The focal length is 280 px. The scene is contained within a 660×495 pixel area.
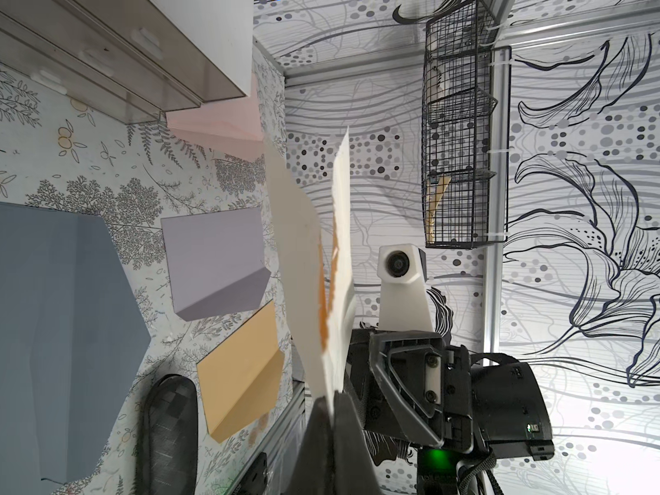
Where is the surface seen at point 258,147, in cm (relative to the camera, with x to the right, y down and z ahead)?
(-13.4, -17.5, 52.3)

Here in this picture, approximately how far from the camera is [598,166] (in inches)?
20.99

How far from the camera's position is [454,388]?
0.653 ft

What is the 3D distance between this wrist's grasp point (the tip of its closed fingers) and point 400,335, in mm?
86

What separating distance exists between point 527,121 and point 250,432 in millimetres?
777

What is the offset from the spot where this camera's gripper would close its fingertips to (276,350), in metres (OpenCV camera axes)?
(-0.115, 0.157, 0.506)

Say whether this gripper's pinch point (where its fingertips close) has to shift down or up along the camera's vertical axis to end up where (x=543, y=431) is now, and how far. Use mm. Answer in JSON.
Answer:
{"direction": "down", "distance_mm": 84}

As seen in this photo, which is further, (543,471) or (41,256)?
(543,471)

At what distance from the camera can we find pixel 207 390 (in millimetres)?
402

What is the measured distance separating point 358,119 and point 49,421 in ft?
2.196

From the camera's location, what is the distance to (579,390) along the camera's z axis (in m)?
0.570

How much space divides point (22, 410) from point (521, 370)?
1.320 ft

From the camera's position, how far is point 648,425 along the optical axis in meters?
0.540

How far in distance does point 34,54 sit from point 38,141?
6.2 centimetres

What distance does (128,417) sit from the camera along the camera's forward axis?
29.2 cm

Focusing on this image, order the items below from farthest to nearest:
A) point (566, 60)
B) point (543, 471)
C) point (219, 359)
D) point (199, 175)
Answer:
point (543, 471), point (566, 60), point (219, 359), point (199, 175)

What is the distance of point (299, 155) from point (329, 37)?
0.241 meters

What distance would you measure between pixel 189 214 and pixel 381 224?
430 mm

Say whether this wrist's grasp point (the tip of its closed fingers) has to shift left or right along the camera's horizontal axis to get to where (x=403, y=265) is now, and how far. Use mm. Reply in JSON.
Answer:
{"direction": "right", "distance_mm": 64}

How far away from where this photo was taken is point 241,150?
47.4 centimetres

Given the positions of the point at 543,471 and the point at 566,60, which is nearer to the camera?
the point at 566,60

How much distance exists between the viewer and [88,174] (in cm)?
25.3

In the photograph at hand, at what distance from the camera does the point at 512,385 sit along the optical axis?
0.233 m

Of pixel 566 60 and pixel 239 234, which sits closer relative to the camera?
pixel 239 234

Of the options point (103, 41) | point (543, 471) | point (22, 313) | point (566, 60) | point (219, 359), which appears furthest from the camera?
point (543, 471)

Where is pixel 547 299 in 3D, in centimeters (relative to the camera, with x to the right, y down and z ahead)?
(44.5, 10.0, 57.5)

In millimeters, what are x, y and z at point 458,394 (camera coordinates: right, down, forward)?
(90, 96, 196)
